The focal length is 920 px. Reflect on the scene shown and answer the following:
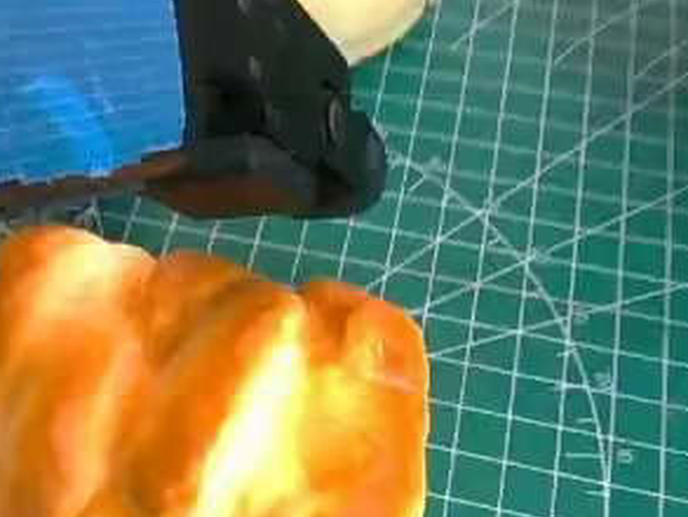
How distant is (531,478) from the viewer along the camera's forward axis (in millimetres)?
181

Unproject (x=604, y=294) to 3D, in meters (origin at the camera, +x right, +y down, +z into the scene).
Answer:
(0.054, 0.008, 0.206)

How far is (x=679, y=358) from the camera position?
0.652 feet

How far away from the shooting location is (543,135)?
231mm

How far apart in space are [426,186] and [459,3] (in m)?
0.062

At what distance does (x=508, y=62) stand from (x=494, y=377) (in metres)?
0.090

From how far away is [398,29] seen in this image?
0.752 ft

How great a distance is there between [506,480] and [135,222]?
9.7 centimetres

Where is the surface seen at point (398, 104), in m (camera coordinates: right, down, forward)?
(0.012, -0.037, 0.233)

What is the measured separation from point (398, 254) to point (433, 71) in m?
0.057

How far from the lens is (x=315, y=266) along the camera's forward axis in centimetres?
20.4

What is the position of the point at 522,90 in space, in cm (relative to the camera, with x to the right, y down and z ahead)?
(4.3, -4.1, 23.8)

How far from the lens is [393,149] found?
225mm

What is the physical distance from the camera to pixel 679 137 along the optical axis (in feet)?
0.764

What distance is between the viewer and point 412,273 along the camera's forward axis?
206mm

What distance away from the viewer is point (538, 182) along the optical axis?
22.2 centimetres
